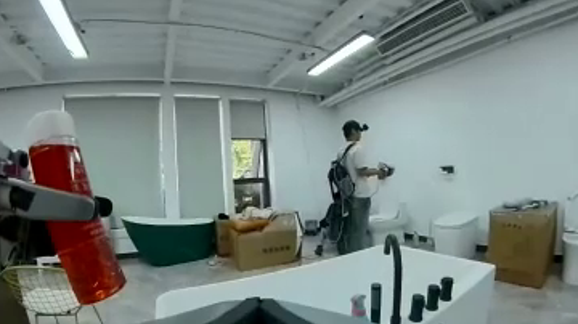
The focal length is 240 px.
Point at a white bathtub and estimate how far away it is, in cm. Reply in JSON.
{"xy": [301, 292], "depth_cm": 112.6}
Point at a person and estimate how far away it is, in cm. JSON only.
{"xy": [362, 185], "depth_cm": 236.0}
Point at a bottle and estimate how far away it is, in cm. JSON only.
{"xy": [85, 254], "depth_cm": 19.9}
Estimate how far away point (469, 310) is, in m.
0.72
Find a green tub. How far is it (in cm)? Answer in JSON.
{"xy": [167, 238], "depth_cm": 278.1}
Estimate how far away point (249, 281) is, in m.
1.10
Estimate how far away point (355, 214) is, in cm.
239.7
